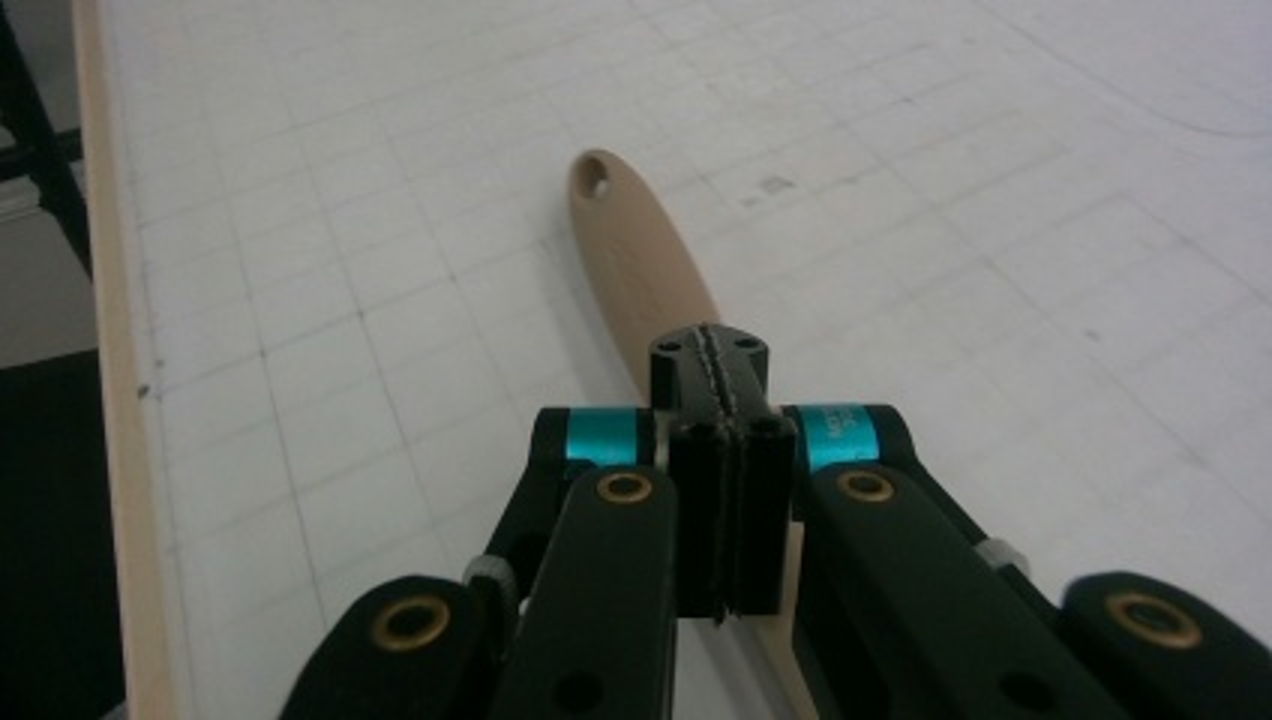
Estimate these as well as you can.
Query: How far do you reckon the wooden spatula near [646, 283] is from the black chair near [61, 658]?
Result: around 8 in
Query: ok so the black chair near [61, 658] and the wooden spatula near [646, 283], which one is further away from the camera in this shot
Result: the black chair
